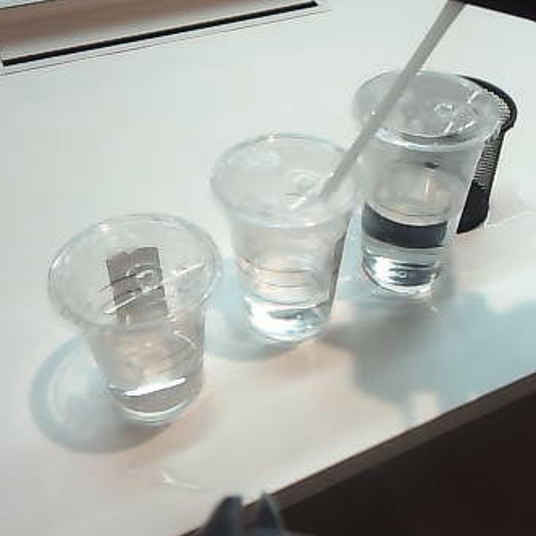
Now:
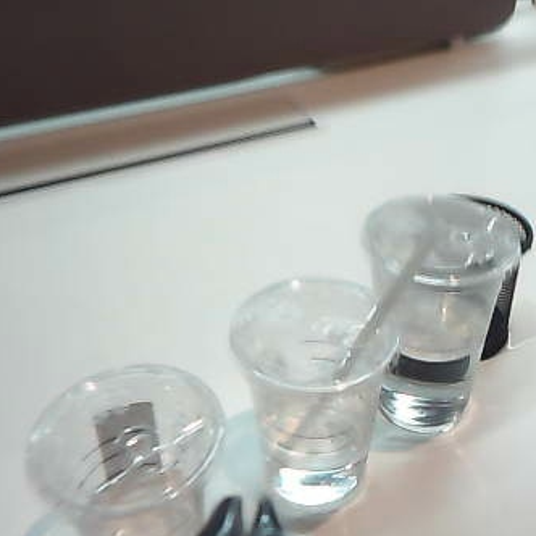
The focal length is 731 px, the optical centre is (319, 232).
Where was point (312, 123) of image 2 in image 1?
[314, 3]
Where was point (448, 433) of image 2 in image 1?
[424, 293]
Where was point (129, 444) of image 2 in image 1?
[138, 278]
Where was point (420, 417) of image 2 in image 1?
[399, 278]
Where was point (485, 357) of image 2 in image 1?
[463, 229]
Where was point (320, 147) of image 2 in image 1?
[320, 27]
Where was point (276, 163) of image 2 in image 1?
[277, 42]
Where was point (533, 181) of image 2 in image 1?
[526, 68]
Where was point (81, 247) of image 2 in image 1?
[87, 115]
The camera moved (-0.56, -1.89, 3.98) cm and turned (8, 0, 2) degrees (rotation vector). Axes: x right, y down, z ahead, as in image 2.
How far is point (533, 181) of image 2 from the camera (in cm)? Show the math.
In image 1: (526, 68)
Lens distortion: small
Without the rotation = (526, 68) rotated by (-8, 0, -2) degrees = (518, 166)
Shift in x = 518 - 533 = -15 px
Pixels from centre = 518 - 319 = 199 px
Depth = (focal length × move right - pixels from centre × move ahead) / shift = (731 × (-0.56) - 199 × 3.98) / (-15) = (-409.36 - 792.02) / (-15) = -1201.38 / (-15) = 80.1 cm
